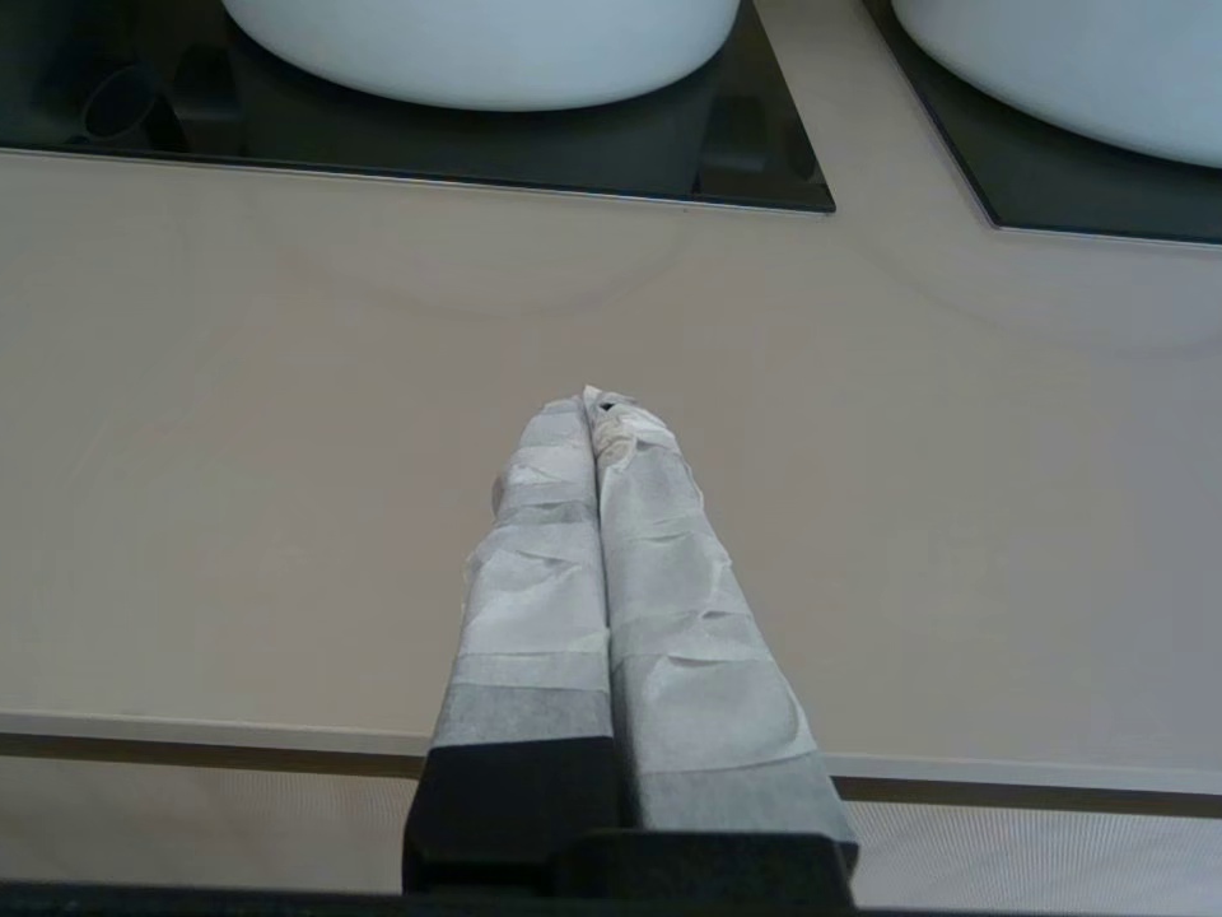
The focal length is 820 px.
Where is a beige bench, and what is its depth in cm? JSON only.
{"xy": [88, 420], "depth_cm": 29.1}
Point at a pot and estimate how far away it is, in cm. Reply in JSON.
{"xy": [483, 46], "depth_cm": 39.0}
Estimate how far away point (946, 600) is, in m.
0.269
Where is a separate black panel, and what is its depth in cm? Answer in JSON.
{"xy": [1144, 210], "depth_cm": 41.5}
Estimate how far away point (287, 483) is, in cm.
28.0
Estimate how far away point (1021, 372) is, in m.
0.340
